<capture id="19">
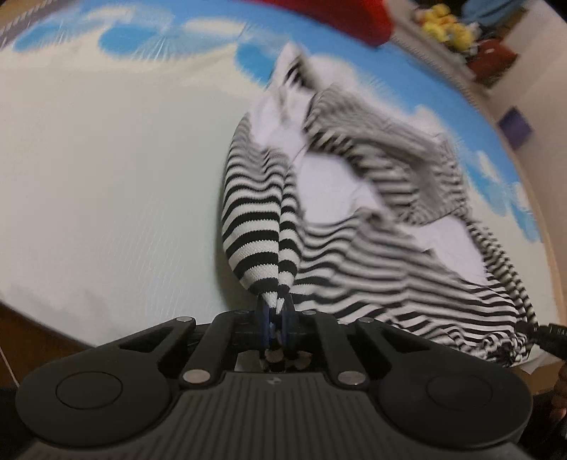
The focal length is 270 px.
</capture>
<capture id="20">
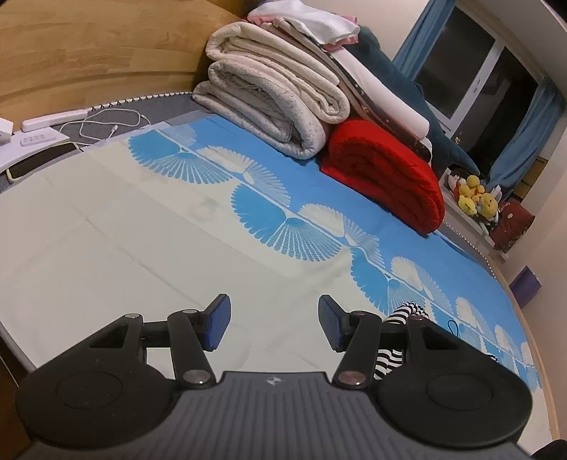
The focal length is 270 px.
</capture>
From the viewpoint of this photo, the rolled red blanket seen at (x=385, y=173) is 0.90 meters away.
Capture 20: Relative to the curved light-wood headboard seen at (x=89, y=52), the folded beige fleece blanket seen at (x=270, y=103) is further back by 0.46 meters.
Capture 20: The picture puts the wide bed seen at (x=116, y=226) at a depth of 0.35 meters.
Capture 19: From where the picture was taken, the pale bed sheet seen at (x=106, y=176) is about 0.23 meters away.
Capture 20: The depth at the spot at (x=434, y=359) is 0.06 meters.
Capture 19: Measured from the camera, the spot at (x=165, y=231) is 0.23 meters away.
